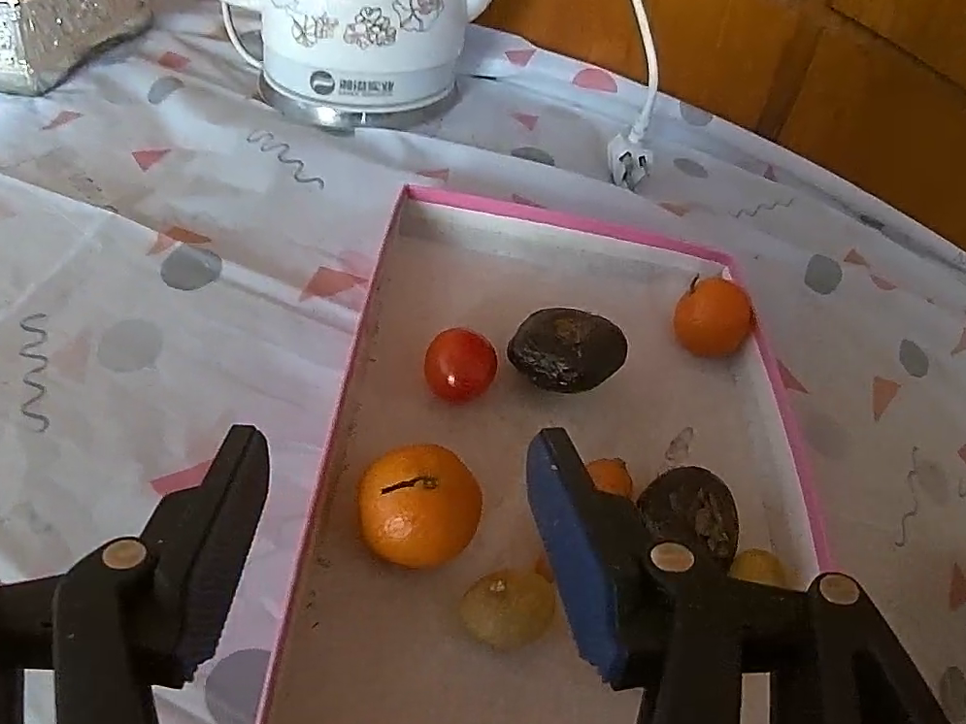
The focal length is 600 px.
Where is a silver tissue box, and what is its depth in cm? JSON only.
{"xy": [49, 17], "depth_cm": 39.1}
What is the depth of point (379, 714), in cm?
14.4
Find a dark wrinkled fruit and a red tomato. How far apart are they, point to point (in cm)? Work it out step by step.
Dark wrinkled fruit: pixel (568, 346), depth ≈ 23.1 cm
Red tomato: pixel (460, 365), depth ≈ 22.5 cm
Offset in the image plane ≈ 4.5 cm
Depth offset = 23.1 − 22.5 = 0.6 cm
Straight-line distance = √(offset in the image plane² + depth offset²) = √(4.5² + 0.6²) = 4.5 cm
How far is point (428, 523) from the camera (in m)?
0.167
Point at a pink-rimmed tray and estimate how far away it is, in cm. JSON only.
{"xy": [389, 244], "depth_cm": 27.3}
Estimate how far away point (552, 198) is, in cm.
34.1
